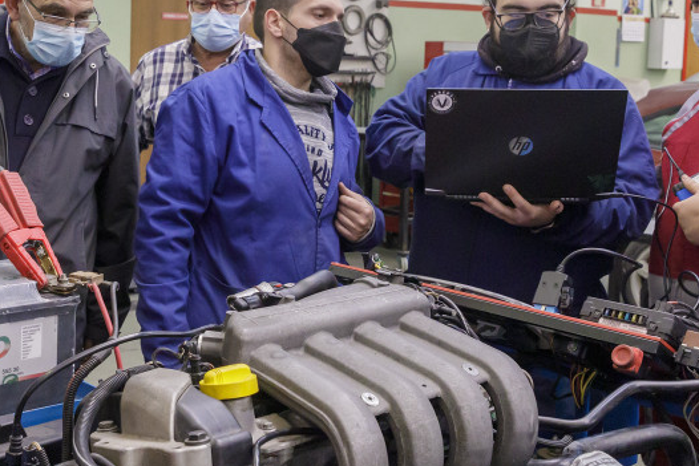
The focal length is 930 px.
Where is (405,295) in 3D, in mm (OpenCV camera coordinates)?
(68, 78, 1224)

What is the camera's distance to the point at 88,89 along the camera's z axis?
2.23 metres

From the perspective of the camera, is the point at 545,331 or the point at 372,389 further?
the point at 545,331

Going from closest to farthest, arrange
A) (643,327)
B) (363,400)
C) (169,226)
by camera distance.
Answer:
(363,400), (643,327), (169,226)

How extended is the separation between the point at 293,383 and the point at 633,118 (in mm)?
1472

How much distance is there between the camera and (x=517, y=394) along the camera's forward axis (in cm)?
108

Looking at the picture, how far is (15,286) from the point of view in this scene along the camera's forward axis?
1.13 metres

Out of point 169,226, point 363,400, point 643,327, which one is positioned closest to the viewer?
point 363,400

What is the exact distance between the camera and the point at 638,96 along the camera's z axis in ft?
21.4

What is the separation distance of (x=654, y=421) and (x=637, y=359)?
0.24 m

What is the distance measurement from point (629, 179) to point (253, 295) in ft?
4.00

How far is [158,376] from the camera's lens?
96 centimetres

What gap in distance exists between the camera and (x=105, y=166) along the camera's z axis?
2292mm

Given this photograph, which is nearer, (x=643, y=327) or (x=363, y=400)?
(x=363, y=400)

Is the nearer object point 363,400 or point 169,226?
point 363,400

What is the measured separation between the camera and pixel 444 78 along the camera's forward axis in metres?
2.38

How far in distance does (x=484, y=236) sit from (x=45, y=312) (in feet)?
4.00

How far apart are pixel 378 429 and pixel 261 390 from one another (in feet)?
0.47

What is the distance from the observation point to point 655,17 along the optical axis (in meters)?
7.84

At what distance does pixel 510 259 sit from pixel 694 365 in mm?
881

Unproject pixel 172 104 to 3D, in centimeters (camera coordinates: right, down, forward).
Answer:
(-39, -28, 198)

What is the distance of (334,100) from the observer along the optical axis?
218cm

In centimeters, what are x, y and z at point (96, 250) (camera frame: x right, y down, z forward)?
(-65, 5, 236)
